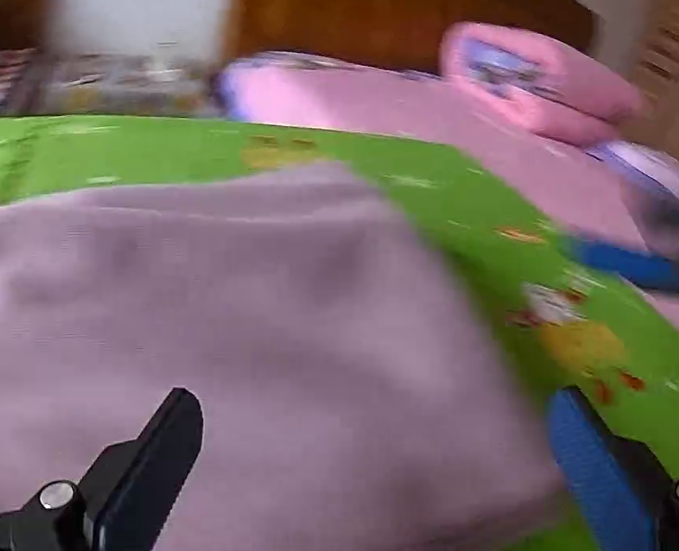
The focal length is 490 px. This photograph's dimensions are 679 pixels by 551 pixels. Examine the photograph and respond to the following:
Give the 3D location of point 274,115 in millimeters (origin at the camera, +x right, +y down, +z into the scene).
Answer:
(-165, -397, 1179)

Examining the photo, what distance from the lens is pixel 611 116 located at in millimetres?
1630

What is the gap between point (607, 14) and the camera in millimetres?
2331

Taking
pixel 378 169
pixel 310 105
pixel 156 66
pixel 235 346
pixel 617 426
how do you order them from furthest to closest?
pixel 156 66, pixel 310 105, pixel 378 169, pixel 617 426, pixel 235 346

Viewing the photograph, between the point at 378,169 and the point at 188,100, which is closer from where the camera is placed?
the point at 378,169

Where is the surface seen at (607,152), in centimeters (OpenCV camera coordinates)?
(98.8, -45.9, 159.8)

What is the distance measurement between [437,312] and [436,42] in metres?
1.82

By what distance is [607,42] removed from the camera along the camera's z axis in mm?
2480

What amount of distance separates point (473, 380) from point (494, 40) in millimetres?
1702

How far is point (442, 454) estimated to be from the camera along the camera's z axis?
199mm

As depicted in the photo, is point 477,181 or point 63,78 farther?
point 63,78

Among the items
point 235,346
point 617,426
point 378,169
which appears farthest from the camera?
point 378,169

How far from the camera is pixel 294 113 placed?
112.9cm

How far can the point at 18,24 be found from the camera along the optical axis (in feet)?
3.95

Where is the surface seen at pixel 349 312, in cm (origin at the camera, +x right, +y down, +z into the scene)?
(0.5, 1.8, 24.1)

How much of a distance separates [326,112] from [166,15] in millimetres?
874

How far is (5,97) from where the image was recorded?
3.137ft

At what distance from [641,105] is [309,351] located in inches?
81.89

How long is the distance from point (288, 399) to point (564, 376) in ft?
0.80

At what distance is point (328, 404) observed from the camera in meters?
0.20

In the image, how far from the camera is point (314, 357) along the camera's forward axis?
0.22m

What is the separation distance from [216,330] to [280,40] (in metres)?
1.56

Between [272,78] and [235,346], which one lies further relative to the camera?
[272,78]
